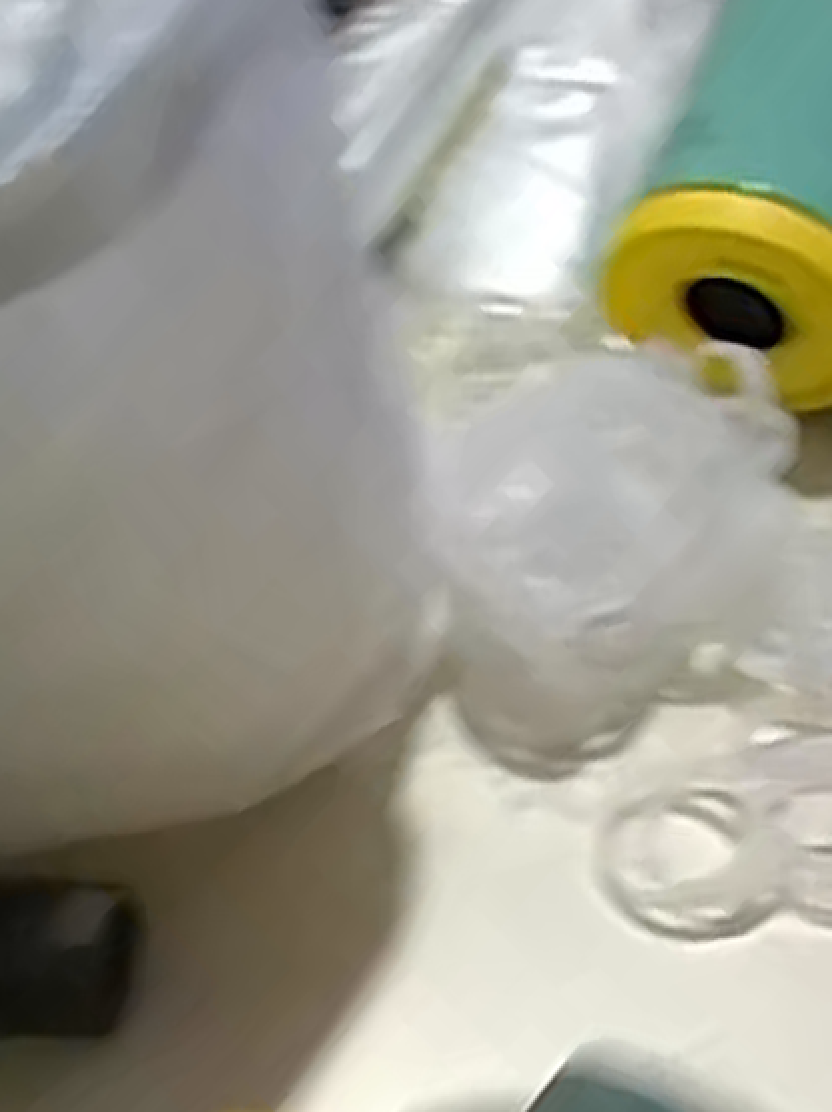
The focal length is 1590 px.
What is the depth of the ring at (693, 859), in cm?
61.1
